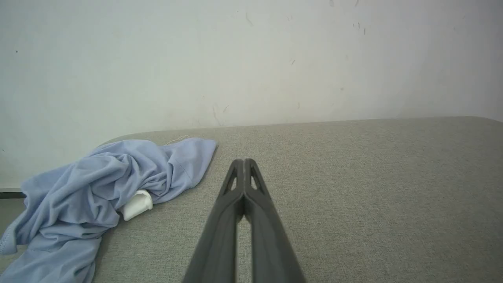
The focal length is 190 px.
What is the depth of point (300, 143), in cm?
39.0
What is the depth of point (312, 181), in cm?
29.6
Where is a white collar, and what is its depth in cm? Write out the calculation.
Location: (137, 204)
Opposite edges: (121, 211), (151, 196)
Span in pixels = sqrt((151 - 121)^2 + (211 - 196)^2) = 34 px
Actual span ≈ 4.4 cm
Depth = focal length * actual span / span in pixels = 190 * 4.4 / 34 = 24.6 cm
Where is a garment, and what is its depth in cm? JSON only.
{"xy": [98, 189], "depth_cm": 23.6}
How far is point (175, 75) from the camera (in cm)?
55.0
